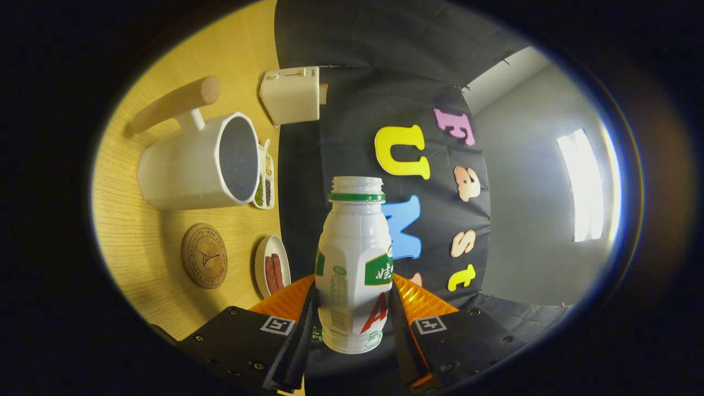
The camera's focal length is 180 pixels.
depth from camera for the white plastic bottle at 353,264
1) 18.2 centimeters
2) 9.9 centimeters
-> 2
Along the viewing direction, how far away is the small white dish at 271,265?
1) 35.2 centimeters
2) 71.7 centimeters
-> 1
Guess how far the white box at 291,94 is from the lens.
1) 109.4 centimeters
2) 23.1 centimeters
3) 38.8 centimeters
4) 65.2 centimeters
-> 3
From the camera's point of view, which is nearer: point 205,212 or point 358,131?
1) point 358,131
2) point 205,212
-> 2
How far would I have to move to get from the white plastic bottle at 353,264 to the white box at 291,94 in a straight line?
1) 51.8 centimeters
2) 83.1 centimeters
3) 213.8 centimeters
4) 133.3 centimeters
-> 1
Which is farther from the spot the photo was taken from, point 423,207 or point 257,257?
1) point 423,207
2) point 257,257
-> 1
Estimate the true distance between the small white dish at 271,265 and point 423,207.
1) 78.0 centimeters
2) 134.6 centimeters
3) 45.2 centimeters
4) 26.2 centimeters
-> 1
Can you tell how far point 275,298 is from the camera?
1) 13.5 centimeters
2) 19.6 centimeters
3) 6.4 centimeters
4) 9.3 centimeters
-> 4
